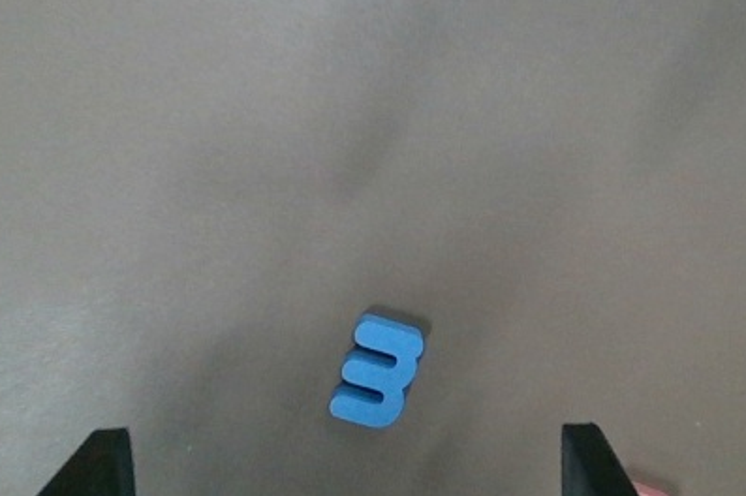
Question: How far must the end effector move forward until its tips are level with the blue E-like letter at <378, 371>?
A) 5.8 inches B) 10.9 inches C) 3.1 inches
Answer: C

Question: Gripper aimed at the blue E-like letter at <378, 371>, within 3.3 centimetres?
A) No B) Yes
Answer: B

